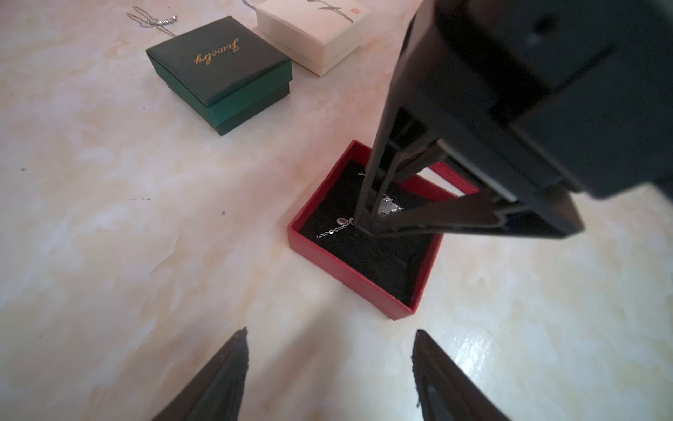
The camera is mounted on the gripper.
Considering the red box at (342,268) and the white box at (316,31), the one nearest the gripper tips turns out to be the red box.
The green box at (225,71) sits 19.5cm from the gripper's fingertips.
